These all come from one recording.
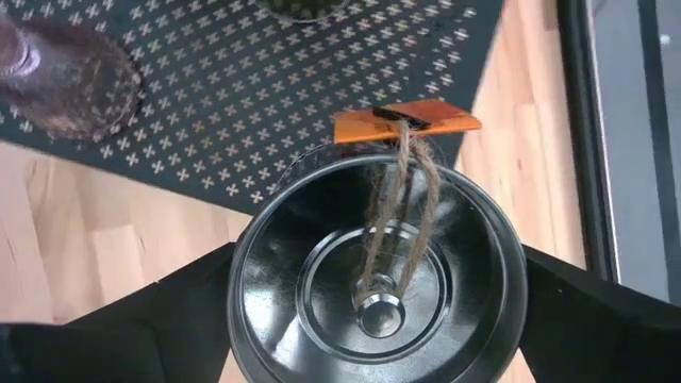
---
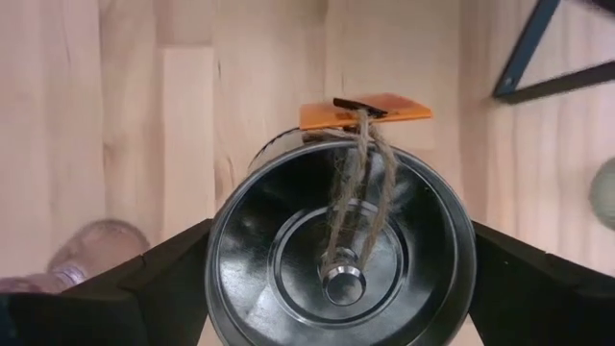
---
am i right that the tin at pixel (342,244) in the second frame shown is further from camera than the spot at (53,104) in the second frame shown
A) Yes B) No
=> B
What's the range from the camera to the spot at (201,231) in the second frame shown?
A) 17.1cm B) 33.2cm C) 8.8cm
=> C
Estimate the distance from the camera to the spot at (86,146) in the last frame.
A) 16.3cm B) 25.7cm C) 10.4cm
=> B
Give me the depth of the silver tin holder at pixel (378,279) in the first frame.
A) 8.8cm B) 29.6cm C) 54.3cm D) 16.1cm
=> A
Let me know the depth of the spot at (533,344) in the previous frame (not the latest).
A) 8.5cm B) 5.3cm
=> A
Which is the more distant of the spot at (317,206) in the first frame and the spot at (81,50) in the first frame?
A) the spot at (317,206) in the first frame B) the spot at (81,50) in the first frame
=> B
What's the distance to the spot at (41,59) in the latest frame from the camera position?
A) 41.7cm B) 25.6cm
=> B
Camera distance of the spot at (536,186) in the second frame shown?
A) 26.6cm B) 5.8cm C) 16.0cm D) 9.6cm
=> A
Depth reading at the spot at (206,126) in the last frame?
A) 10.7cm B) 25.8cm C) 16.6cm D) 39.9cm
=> B
